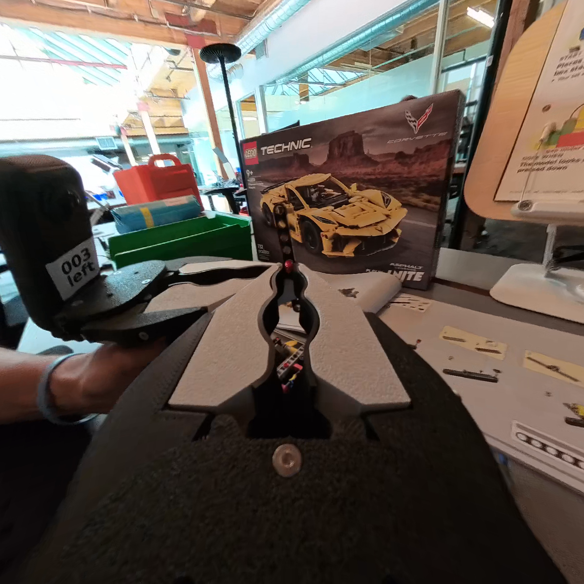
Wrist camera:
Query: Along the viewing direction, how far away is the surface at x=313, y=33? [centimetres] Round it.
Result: 389
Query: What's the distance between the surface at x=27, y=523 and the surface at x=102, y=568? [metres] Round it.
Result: 0.22
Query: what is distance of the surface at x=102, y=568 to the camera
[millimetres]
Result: 38
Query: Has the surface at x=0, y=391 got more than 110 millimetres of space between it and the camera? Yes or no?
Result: Yes.
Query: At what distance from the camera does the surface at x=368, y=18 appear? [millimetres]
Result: 3281
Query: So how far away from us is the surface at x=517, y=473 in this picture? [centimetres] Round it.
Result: 17
